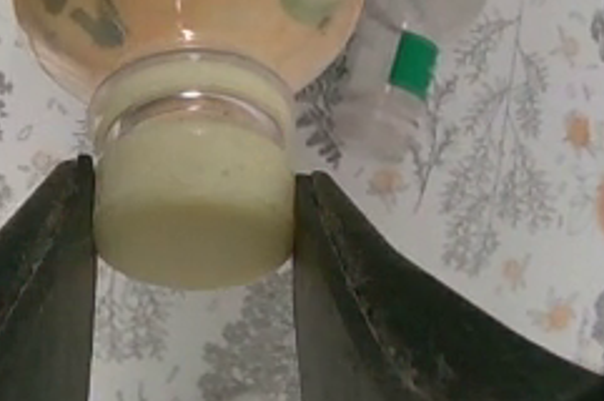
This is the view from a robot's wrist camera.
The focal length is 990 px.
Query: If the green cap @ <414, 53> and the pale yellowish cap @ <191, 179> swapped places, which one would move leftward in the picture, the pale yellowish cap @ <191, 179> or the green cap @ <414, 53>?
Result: the green cap
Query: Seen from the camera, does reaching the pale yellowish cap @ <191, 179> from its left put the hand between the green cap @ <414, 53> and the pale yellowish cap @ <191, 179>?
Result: no
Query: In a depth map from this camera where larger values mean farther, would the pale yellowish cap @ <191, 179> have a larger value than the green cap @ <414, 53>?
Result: no
